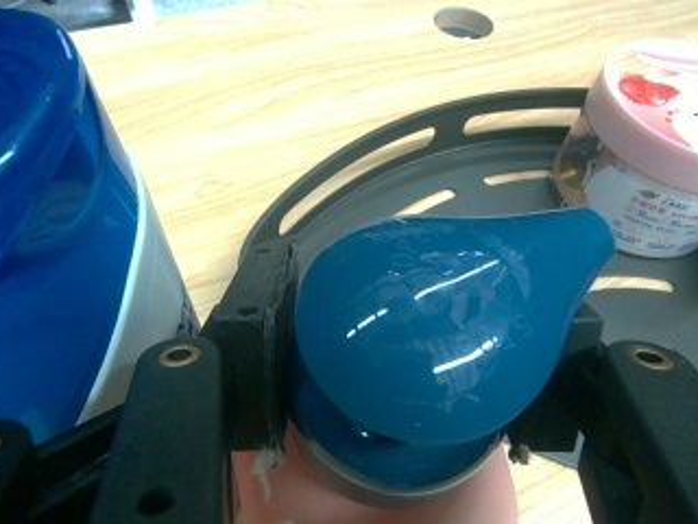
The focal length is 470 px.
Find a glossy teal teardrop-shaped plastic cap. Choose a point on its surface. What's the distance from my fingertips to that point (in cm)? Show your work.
Where the fingertips would meet: at (385, 289), depth ≈ 11.2 cm
Glossy teal teardrop-shaped plastic cap: at (443, 328), depth ≈ 7.2 cm
Forward = object depth − fingertip depth = 7.2 − 11.2 = -4.0 cm
Right of the fingertips ≈ 0.5 cm
Down from the fingertips ≈ 0.4 cm
Total distance = √(forward² + right² + down²) = √((-4.0)² + 0.5² + 0.4²) = 4.1 cm
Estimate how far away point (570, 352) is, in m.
0.079
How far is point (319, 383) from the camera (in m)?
0.073
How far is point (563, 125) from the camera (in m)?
0.297
